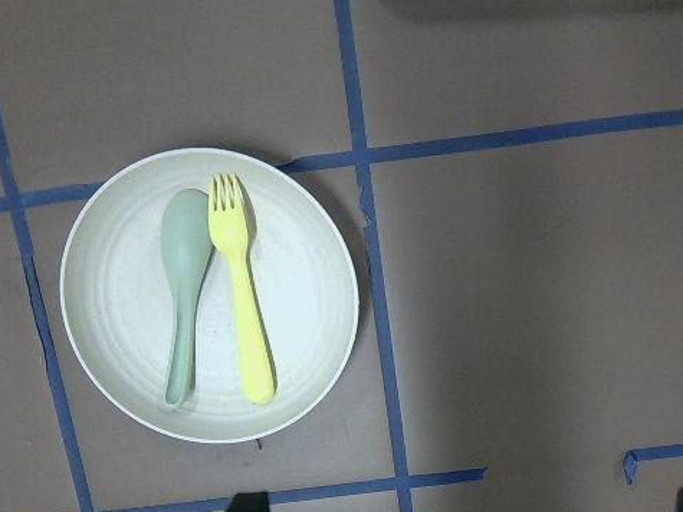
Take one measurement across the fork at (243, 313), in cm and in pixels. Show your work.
True span ~ 15.9 cm
Endpoints: (220, 174), (258, 403)
Apparent span = sqrt((258 - 220)**2 + (403 - 174)**2) = 232 px
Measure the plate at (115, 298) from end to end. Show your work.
True span ~ 19.7 cm
Endpoints: (61, 295), (357, 295)
Apparent span = 357 - 61 = 296 px
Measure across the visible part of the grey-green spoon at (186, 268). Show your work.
True span ~ 14.2 cm
Endpoints: (186, 190), (186, 393)
Apparent span = 393 - 190 = 203 px
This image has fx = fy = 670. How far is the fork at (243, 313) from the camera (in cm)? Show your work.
Distance from the camera = focal length * true span / apparent span = 670 * 15.9 / 232 = 45.9 cm
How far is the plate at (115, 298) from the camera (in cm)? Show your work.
Distance from the camera = focal length * true span / apparent span = 670 * 19.7 / 296 = 44.6 cm
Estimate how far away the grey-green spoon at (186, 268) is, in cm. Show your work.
Distance from the camera = focal length * true span / apparent span = 670 * 14.2 / 203 = 46.9 cm
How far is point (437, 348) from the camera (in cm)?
48.2
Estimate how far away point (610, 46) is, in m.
0.44
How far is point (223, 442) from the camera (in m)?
0.47
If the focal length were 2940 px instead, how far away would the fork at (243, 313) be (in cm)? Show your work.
Distance from the camera = focal length * true span / apparent span = 2940 * 15.9 / 232 = 201.5 cm
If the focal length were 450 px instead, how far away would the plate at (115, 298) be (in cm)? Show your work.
Distance from the camera = focal length * true span / apparent span = 450 * 19.7 / 296 = 29.9 cm
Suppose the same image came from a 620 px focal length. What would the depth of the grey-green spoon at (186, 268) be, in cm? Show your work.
Distance from the camera = focal length * true span / apparent span = 620 * 14.2 / 203 = 43.4 cm
